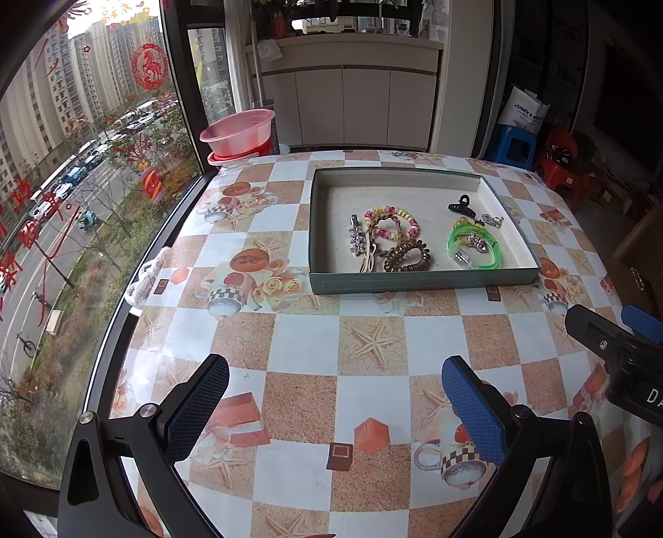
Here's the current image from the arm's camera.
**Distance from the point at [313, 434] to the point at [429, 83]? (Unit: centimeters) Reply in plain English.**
The segment joining the point at [429, 83] and the point at [313, 434] has a length of 175.7 centimeters.

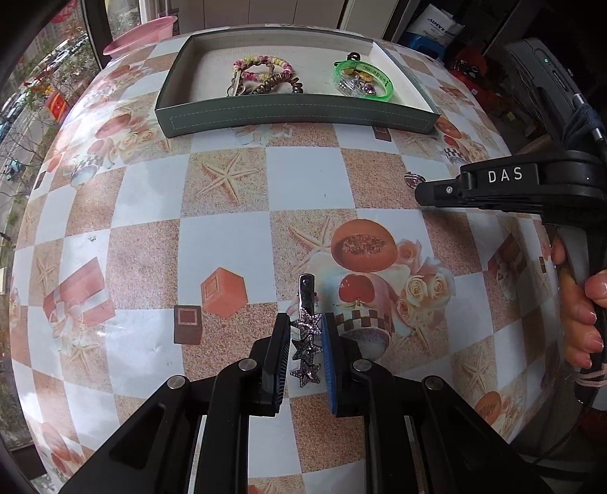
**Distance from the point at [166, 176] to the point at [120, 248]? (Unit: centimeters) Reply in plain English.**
The segment joining the point at [120, 248] and the point at [166, 176] has a length of 6.9 centimeters.

